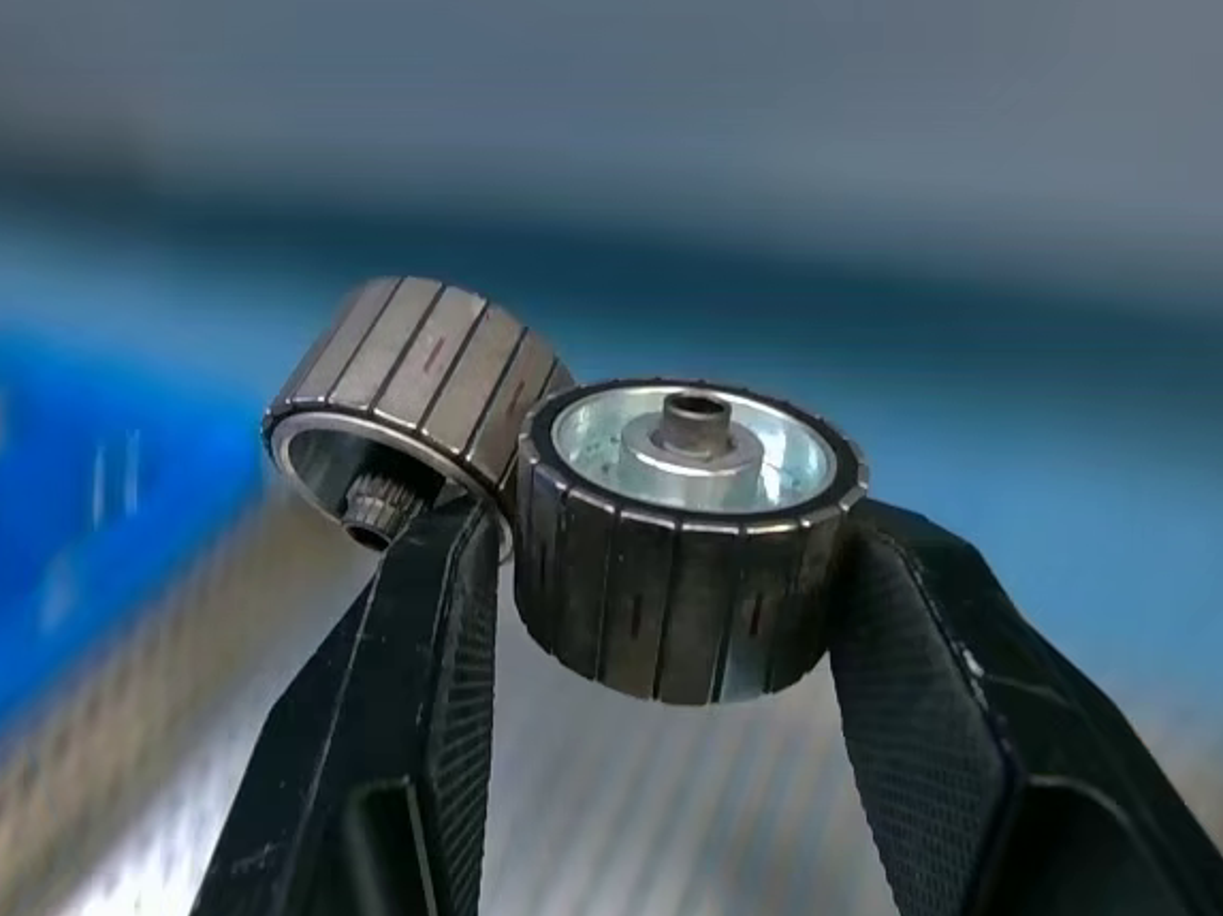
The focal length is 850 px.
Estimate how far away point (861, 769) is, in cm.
8.2
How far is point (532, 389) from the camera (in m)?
0.10
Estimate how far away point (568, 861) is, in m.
0.26
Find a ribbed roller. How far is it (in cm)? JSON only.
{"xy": [679, 534], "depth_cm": 7.7}
